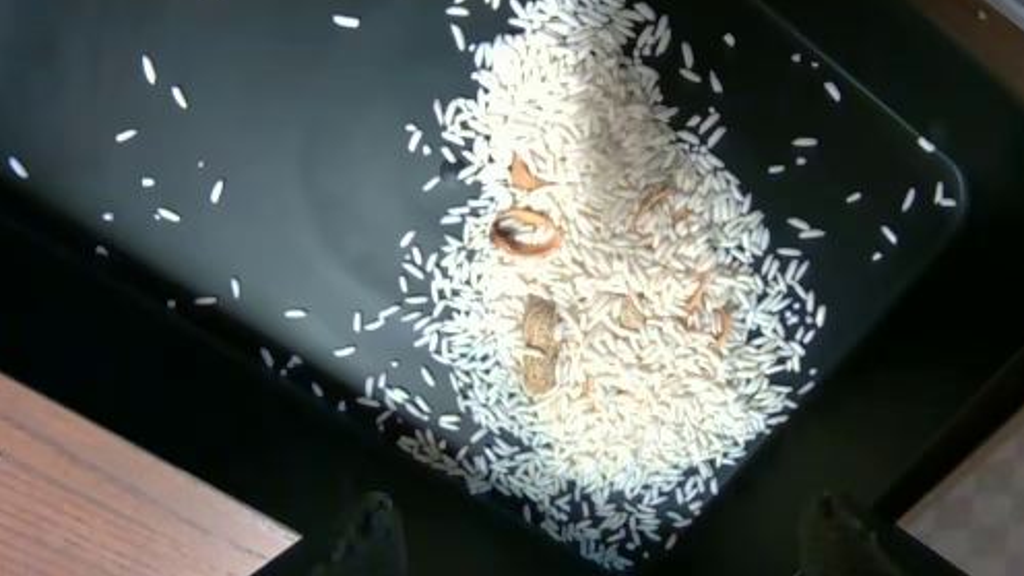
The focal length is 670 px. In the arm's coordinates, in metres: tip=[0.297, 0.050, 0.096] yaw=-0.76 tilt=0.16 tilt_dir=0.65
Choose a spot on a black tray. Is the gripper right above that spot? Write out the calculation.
Black tray: at (310, 91)
Where the gripper would land: (586, 306)
Gap right in the image ≈ -0.073 m
Gap up in the image ≈ 0.058 m
Image right, in the arm's axes = (cos(yaw), sin(yaw)) = (cos(-0.76), sin(-0.76)) = (0.725, -0.689)
Image up, in the arm's axes = (-sin(yaw), cos(yaw)) = (0.689, 0.725)
Move = gap right · image right + gap up · image up = -0.073 · (0.725, -0.689) + 0.058 · (0.689, 0.725) = (-0.013, 0.092) m
New position = tip + move = (0.297, 0.050) + (-0.013, 0.092) = (0.284, 0.142) m
Length of the move = √((-0.013)² + 0.092²) = 0.093 m
Lined up (within 0.02 m)? 0.093 ≥ 0.02, so no
